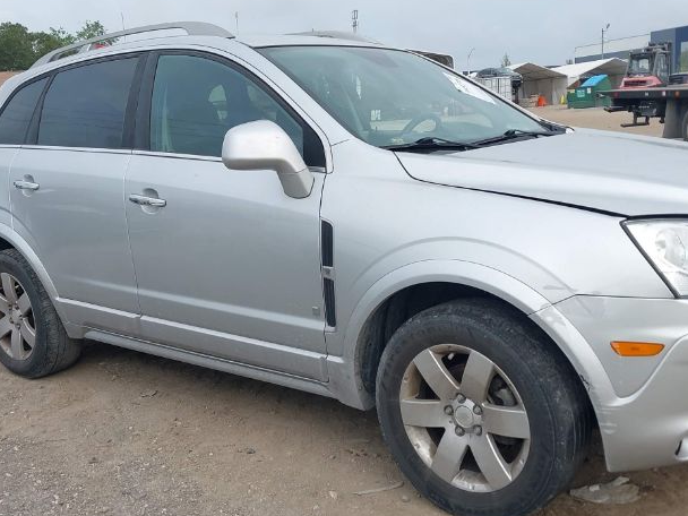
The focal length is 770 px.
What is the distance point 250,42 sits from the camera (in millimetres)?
3494

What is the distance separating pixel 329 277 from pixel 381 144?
57cm

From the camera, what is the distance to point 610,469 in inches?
97.6

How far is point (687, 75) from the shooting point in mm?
24353

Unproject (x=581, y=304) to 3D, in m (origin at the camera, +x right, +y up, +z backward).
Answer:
(0.73, -0.15, -2.36)

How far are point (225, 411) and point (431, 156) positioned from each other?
1.80 meters

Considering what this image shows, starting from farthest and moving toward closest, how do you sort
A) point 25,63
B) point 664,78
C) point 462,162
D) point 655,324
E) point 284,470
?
point 25,63, point 664,78, point 284,470, point 462,162, point 655,324

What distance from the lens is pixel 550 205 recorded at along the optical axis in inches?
98.6

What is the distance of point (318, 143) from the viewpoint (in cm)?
305

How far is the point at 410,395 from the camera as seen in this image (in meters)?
2.82

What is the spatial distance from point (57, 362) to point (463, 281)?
9.11 feet

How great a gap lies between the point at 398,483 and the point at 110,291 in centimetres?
173

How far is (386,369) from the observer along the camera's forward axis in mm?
2835

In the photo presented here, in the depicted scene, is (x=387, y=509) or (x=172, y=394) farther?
(x=172, y=394)

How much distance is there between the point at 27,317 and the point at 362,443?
7.02 feet

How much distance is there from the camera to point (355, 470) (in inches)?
128

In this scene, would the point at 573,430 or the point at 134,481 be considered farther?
the point at 134,481

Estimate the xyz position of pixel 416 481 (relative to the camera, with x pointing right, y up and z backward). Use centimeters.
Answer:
(27, -83, -286)

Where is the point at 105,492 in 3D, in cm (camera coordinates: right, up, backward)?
(-98, -97, -320)

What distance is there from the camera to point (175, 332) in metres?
3.60

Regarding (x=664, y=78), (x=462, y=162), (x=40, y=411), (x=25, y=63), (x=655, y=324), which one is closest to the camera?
(x=655, y=324)

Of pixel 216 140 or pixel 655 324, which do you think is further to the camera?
pixel 216 140

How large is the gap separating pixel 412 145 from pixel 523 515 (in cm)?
144
